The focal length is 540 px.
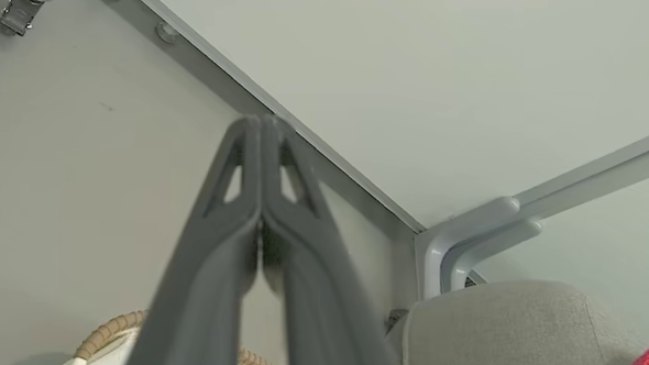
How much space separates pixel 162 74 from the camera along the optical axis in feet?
2.35

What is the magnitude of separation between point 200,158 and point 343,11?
26.4 cm

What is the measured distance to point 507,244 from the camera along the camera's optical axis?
0.95m

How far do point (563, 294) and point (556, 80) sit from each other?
265 mm

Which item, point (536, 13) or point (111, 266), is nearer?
point (111, 266)

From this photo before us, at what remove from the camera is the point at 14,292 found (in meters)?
0.47

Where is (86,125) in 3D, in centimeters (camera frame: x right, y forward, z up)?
(-27.1, 59.1, 6.2)

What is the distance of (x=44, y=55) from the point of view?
0.58 m

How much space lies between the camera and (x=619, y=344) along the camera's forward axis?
2.007 ft

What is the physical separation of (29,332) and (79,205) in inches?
5.36

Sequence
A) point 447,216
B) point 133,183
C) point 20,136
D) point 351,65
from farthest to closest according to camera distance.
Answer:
point 447,216 → point 351,65 → point 133,183 → point 20,136

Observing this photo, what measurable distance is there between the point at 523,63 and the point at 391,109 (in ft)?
0.58

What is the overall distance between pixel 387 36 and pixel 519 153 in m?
0.28

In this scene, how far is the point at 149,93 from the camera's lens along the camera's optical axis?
681 millimetres

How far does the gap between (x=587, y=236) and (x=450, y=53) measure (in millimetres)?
433

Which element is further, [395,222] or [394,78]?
[395,222]

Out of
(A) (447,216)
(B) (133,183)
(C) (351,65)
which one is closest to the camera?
(B) (133,183)

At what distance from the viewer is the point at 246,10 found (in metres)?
0.67

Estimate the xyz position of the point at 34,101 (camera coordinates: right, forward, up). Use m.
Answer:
(-0.314, 0.551, 0.085)

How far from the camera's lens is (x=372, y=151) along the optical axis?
2.744 feet

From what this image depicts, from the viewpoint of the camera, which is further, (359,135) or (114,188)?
(359,135)

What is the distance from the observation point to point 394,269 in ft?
3.09

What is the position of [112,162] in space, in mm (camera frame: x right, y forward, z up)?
(-241, 601, 21)
